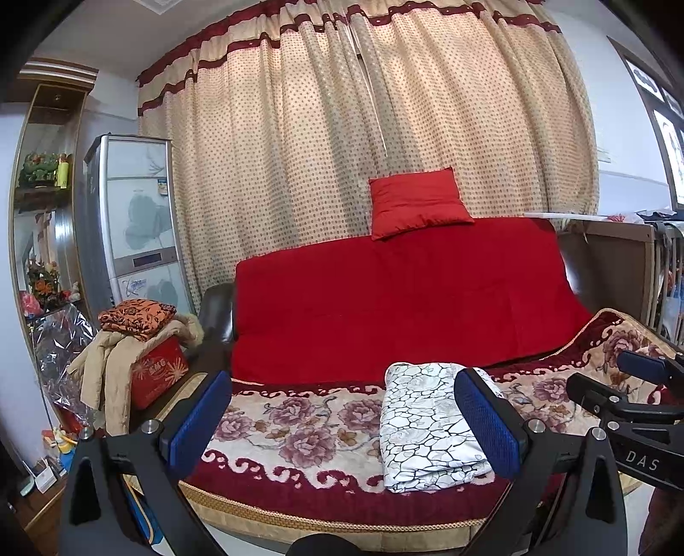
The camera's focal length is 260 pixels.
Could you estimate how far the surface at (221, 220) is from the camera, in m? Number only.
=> 1.216
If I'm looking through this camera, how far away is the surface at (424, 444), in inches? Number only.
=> 14.3
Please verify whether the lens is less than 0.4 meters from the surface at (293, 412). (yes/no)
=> No
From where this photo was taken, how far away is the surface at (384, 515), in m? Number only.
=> 0.327
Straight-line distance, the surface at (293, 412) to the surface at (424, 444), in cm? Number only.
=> 41.4
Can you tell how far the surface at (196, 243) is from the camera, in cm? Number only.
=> 126.0
